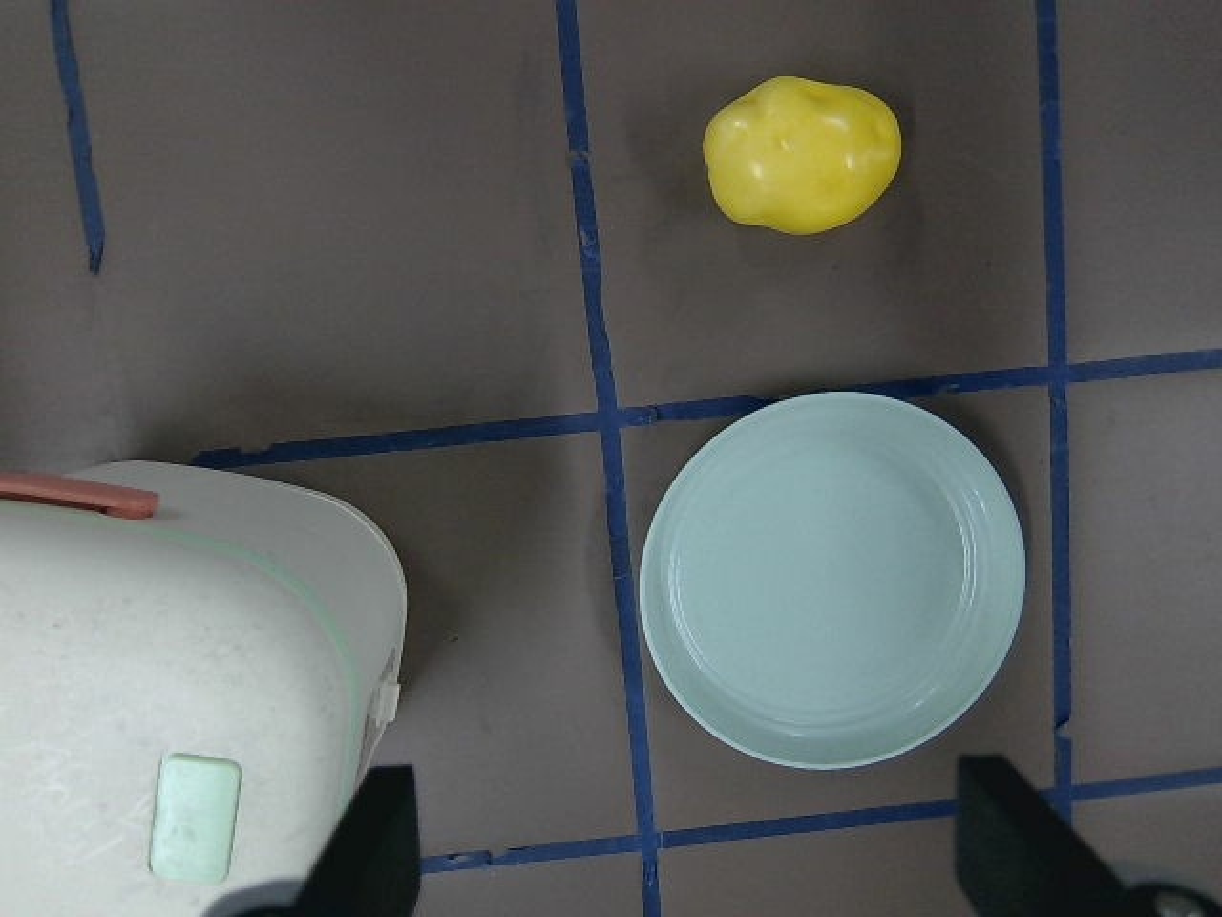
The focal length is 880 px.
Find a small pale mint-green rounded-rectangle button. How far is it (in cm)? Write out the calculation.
Location: (197, 788)
Edges: (156, 814), (234, 824)
Size in the image = √((234 − 156)² + (824 − 814)²) = 79 px
True size ≈ 2.5 cm
Depth = focal length × true size ÷ size in the image = 880 × 2.5 ÷ 79 = 27.8 cm
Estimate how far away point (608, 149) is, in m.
0.443
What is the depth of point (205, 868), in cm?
29.4
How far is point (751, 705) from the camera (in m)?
0.474
